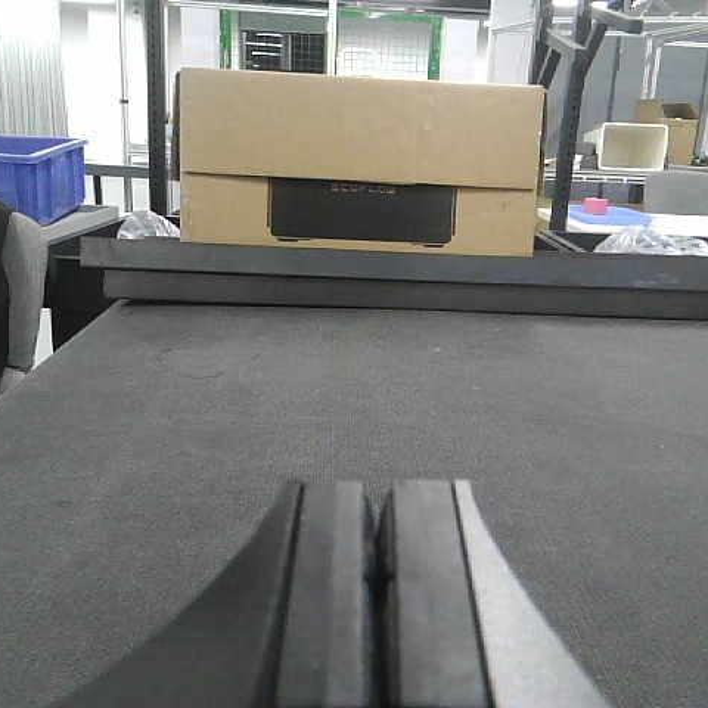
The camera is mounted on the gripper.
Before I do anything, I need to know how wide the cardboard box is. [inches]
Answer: 8.5
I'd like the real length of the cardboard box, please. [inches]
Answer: 18.5
